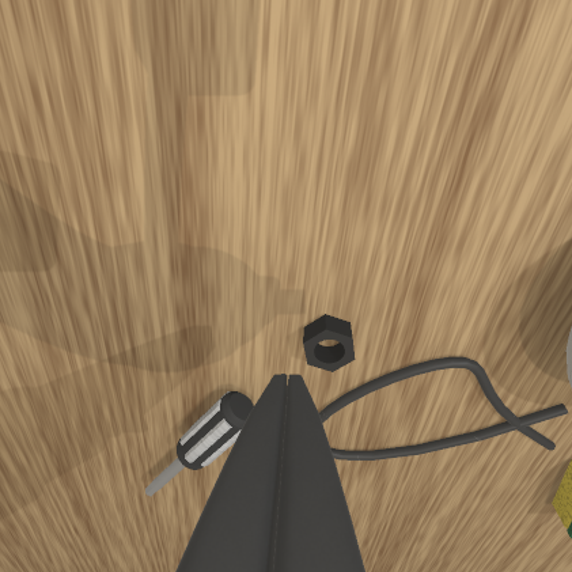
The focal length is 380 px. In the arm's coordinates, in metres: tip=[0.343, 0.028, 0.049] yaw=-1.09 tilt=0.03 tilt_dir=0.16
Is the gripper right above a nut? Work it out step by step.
Nut: at (333, 352)
Where the gripper would land: (295, 286)
Error right in the picture ≈ 0.020 m
Error up in the picture ≈ -0.040 m
Picture right, in the arm's axes = (cos(yaw), sin(yaw)) = (cos(-1.09), sin(-1.09)) = (0.462, -0.887)
Picture up, in the arm's axes = (-sin(yaw), cos(yaw)) = (0.887, 0.462)
Move = error right × picture right + error up × picture up = 0.020 × (0.462, -0.887) + (-0.040) × (0.887, 0.462) = (-0.026, -0.036) m
New position = tip + move = (0.343, 0.028) + (-0.026, -0.036) = (0.317, -0.008) m
Distance to move = √((-0.026)² + (-0.036)²) = 0.044 m
Lined up (within 0.02 m)? 0.044 ≥ 0.02, so no
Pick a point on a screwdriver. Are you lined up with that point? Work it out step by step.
Screwdriver: at (207, 436)
Where the gripper would land: (295, 286)
Error right in the picture ≈ -0.053 m
Error up in the picture ≈ -0.087 m
Picture right, in the arm's axes = (cos(yaw), sin(yaw)) = (cos(-1.09), sin(-1.09)) = (0.462, -0.887)
Picture up, in the arm's axes = (-sin(yaw), cos(yaw)) = (0.887, 0.462)
Move = error right × picture right + error up × picture up = -0.053 × (0.462, -0.887) + (-0.087) × (0.887, 0.462) = (-0.102, 0.007) m
New position = tip + move = (0.343, 0.028) + (-0.102, 0.007) = (0.241, 0.035) m
Distance to move = √((-0.102)² + 0.007²) = 0.102 m
Lined up (within 0.02 m)? 0.102 ≥ 0.02, so no
